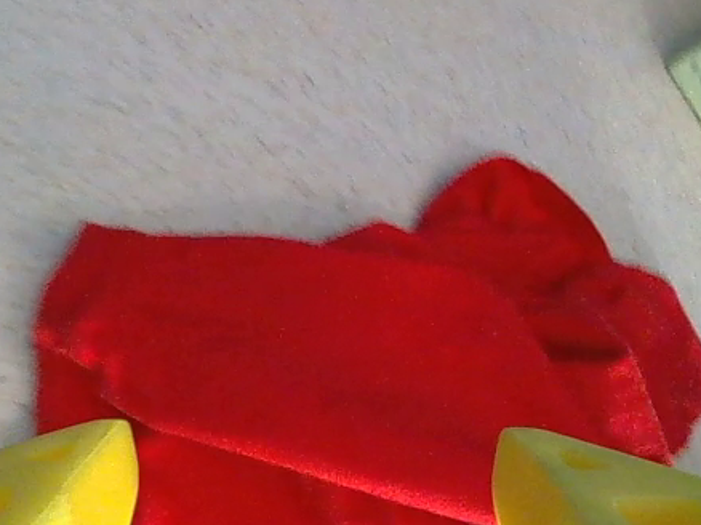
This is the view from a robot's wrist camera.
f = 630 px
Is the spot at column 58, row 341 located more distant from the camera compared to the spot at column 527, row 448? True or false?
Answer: True.
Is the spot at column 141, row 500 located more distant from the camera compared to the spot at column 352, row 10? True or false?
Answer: False.
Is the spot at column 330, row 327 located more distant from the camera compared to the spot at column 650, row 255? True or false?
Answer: False.
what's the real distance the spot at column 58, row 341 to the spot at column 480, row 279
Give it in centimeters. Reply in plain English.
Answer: About 18.7 centimeters.
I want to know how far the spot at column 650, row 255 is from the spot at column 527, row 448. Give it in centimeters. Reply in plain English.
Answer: That's roughly 45.2 centimeters.
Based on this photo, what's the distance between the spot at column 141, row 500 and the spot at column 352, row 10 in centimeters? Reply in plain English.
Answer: I get 31.5 centimeters.
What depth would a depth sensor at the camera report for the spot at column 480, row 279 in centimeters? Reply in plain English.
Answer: 29.6 centimeters.
